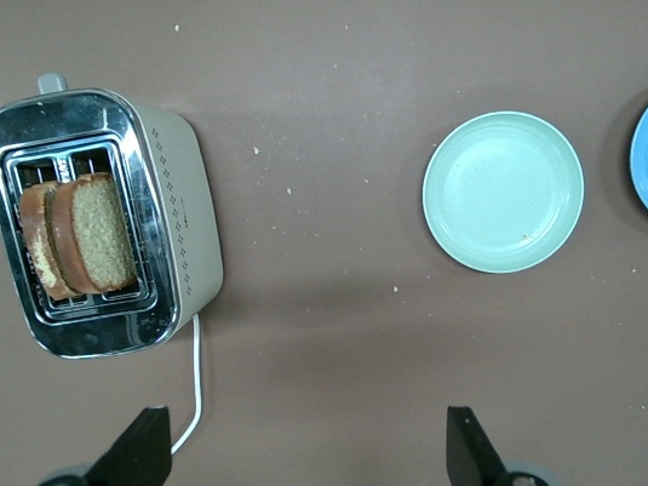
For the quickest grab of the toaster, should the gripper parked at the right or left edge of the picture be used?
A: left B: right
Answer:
A: left
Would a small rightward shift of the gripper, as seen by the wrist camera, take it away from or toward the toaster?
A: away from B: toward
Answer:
A: away from
